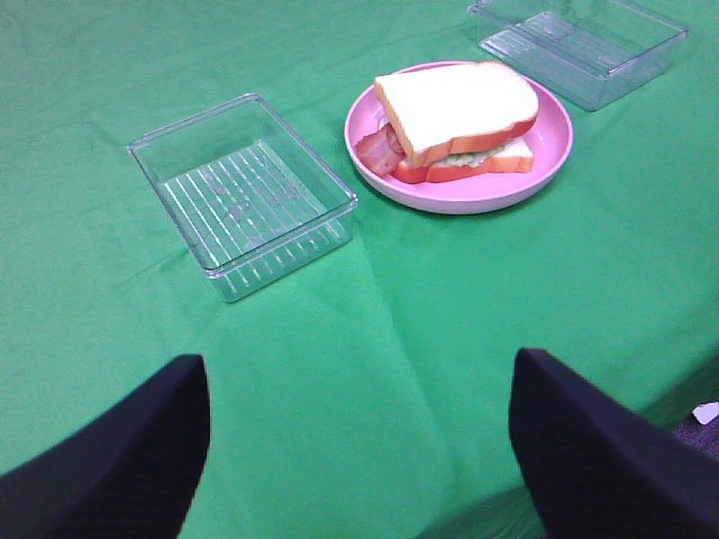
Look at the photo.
1. Which is smaller in real life, the sandwich or the bent reddish-brown bacon strip?
The bent reddish-brown bacon strip.
2. Across the image, toward the bent reddish-brown bacon strip, which way does the plate near (490, 191) need to go? Left or right?
Left.
3. How do I get the bent reddish-brown bacon strip near (380, 152) to the location of the sandwich near (457, 120)? Answer in camera directions: left/right, up/down, forward/back. A rough figure will do.
3 in right; 1 in up; 1 in back.
